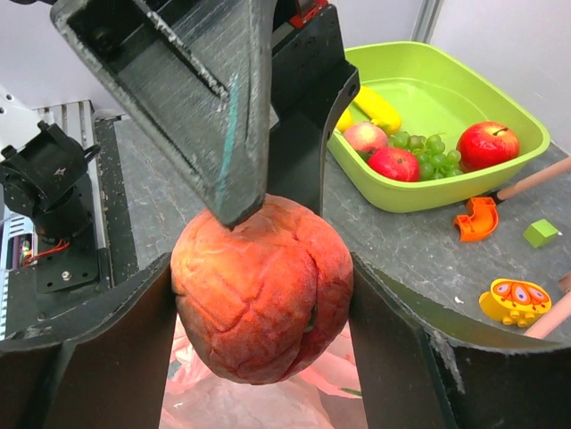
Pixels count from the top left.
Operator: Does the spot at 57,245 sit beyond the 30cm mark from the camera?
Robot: Yes
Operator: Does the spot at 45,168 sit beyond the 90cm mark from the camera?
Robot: No
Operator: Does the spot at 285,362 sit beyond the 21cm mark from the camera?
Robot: No
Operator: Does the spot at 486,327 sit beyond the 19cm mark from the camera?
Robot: No
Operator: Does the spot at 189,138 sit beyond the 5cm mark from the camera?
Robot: Yes
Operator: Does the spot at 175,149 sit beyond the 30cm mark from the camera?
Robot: No
